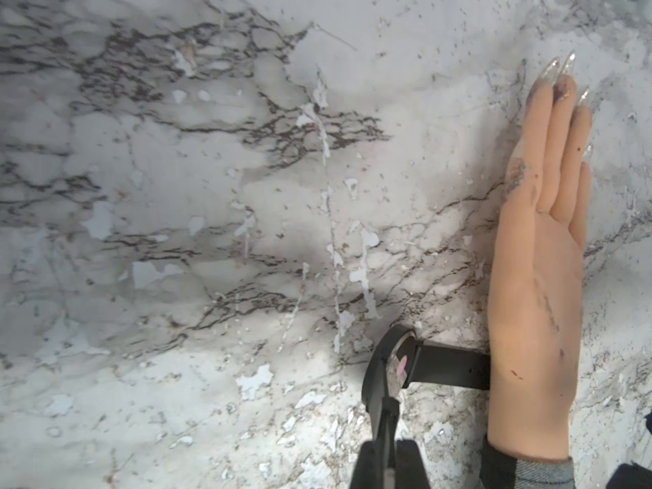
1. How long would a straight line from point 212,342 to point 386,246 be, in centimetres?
9
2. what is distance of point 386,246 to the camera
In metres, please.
0.18
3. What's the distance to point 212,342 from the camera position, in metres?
0.16
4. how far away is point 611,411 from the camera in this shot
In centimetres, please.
24
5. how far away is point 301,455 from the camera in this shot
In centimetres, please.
17
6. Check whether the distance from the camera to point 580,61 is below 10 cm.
nope
